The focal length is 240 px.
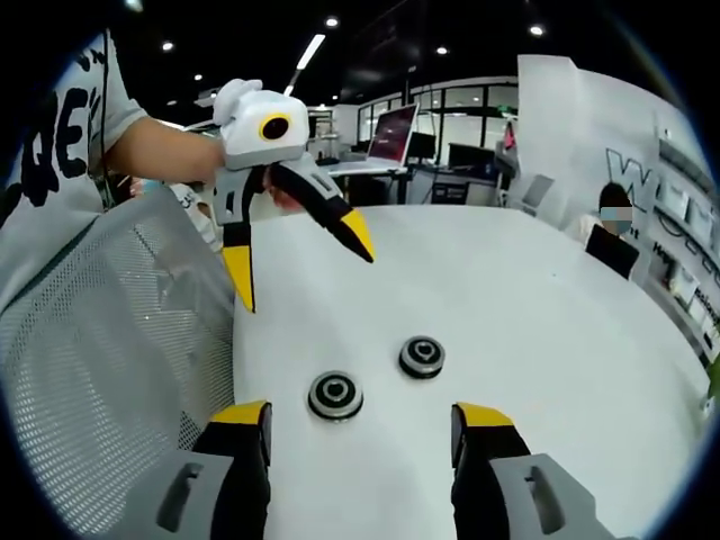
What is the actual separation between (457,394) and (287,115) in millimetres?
275

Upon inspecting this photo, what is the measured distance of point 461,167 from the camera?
1.968 meters

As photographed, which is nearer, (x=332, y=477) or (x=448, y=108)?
(x=332, y=477)

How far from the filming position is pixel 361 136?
4144mm

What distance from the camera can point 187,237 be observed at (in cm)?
25.6

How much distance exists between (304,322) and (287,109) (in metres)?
0.215

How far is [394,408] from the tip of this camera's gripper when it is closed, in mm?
71

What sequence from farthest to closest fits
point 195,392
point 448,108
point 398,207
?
point 448,108, point 398,207, point 195,392

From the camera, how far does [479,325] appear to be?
267 millimetres

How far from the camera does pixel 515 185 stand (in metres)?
1.722

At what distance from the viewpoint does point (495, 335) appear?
252 mm

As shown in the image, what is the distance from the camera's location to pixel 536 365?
0.211m

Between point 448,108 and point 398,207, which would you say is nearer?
point 398,207

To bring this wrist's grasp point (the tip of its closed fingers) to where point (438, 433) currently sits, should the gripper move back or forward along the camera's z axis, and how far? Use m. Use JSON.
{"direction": "forward", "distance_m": 0.034}

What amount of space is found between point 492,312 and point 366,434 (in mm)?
231

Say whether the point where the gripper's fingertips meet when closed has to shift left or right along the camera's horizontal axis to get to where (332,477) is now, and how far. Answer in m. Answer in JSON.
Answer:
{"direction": "left", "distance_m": 0.025}

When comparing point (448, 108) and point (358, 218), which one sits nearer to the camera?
point (358, 218)

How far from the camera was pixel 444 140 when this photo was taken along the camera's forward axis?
2931 mm

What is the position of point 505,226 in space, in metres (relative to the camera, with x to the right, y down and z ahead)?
(0.456, -0.194, 0.639)

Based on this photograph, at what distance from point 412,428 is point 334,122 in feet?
16.245

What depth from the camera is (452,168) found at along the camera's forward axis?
1.909 metres

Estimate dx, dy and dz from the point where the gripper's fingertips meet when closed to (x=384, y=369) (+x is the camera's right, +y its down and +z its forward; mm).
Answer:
(17, 15, 89)

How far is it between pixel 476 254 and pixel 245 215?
1.368ft

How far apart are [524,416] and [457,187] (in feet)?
6.721

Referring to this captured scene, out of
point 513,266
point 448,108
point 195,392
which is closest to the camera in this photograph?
point 195,392

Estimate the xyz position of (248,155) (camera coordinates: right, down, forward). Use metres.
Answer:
(-0.092, -0.106, 0.155)

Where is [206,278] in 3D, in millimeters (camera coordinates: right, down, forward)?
(-212, -13, 276)
